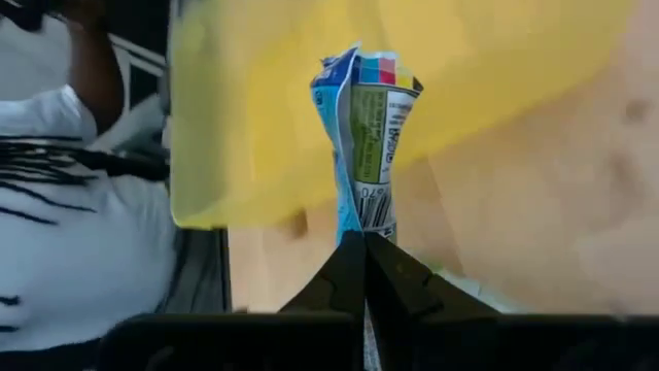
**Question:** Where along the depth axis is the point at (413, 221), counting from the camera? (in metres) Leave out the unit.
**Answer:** 0.182

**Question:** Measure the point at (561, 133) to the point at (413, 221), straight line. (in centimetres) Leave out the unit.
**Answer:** 7.9

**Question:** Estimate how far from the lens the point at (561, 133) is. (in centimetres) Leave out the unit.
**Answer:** 14.6

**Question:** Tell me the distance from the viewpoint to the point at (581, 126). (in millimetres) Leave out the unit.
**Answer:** 142

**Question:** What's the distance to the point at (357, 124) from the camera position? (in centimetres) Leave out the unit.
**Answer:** 10.4

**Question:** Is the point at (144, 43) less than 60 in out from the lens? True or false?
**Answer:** False.

